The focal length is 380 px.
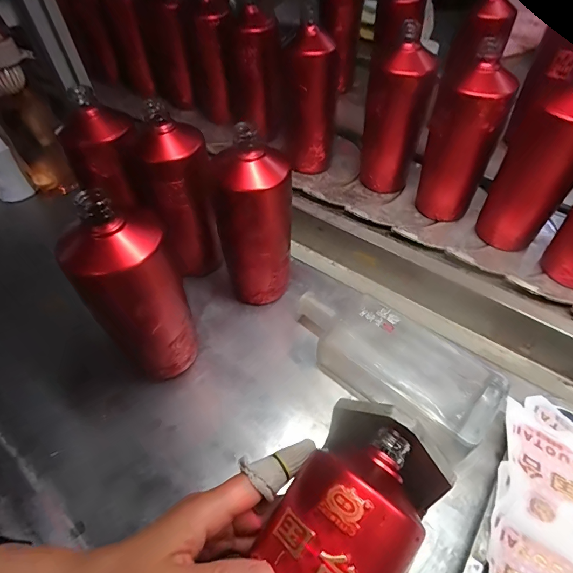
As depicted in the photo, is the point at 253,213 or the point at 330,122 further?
the point at 330,122

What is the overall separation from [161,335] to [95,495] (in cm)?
15.5

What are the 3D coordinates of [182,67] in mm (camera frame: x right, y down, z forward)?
(-216, -456, 787)

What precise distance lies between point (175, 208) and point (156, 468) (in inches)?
10.84

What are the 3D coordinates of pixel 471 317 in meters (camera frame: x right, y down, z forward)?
(0.228, 0.038, 0.460)

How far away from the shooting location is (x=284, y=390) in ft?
1.358

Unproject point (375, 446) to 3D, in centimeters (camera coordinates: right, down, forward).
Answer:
(6.0, 10.9, 25.4)

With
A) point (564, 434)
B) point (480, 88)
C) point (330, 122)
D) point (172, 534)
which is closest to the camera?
point (172, 534)

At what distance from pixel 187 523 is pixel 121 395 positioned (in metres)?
0.215

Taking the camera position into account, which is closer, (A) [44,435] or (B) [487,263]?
(A) [44,435]

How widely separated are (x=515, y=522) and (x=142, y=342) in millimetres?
359

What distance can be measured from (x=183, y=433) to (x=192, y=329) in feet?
0.341

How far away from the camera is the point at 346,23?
28.75 inches

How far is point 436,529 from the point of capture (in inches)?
12.70

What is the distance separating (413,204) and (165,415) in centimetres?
45.2

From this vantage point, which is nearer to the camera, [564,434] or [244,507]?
[244,507]

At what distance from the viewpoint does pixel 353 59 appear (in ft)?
2.640

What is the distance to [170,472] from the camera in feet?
1.180

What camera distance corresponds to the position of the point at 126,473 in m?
0.350

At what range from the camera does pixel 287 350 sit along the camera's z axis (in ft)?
1.426

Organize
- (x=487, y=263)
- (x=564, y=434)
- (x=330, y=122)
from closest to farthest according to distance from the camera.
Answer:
(x=564, y=434)
(x=487, y=263)
(x=330, y=122)

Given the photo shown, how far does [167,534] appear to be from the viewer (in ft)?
0.715

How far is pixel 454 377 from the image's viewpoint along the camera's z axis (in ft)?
1.202
